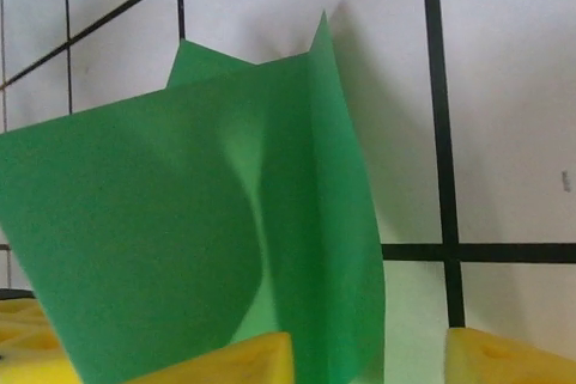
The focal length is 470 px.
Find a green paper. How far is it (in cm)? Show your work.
Pixel: (180, 220)
Opposite edges: (46, 307), (374, 219)
Size in the image = sqrt((374 - 46)^2 + (307 - 219)^2) = 340 px
Actual size: about 6.6 cm
Distance = focal length * actual size / size in the image = 470 * 6.6 / 340 = 9.1 cm
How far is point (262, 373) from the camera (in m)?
0.074
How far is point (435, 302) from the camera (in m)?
0.105
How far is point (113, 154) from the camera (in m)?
0.092
